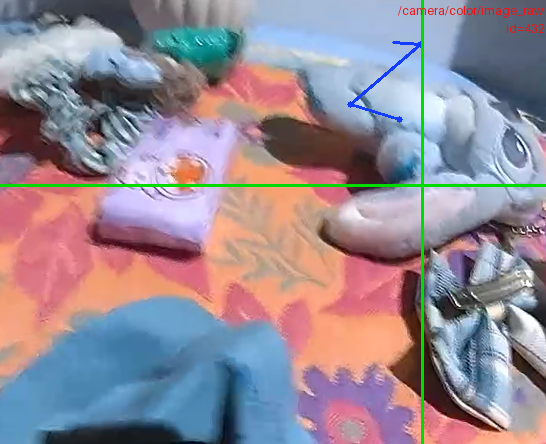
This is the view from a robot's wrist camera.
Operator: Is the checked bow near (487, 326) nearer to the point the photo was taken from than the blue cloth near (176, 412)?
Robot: no
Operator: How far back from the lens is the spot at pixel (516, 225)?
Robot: 22 centimetres
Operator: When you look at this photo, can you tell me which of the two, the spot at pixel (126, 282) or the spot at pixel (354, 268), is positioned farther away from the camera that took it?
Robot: the spot at pixel (354, 268)
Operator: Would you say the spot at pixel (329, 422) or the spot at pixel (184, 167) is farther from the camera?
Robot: the spot at pixel (184, 167)
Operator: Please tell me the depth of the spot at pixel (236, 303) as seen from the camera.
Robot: 16 centimetres
